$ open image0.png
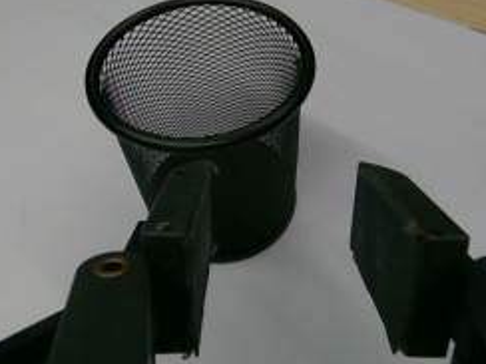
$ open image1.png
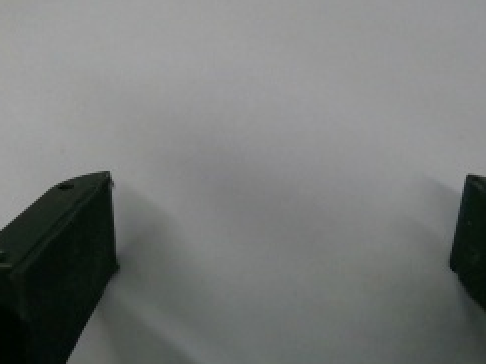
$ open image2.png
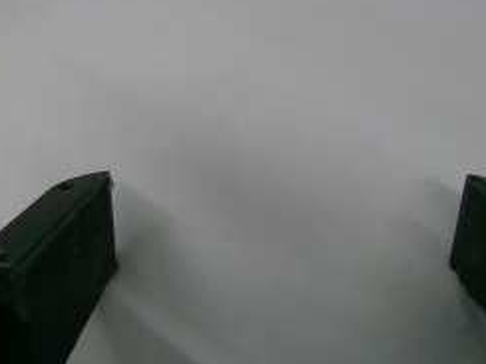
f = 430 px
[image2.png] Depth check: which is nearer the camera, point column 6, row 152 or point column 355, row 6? Point column 6, row 152 is in front.
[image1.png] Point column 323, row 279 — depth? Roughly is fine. 101 mm from the camera.
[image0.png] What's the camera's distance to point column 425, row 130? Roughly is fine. About 275 mm.
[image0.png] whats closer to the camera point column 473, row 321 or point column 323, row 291 Point column 473, row 321, by the look of it.
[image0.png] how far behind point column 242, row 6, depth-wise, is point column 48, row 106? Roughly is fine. Something like 108 mm.
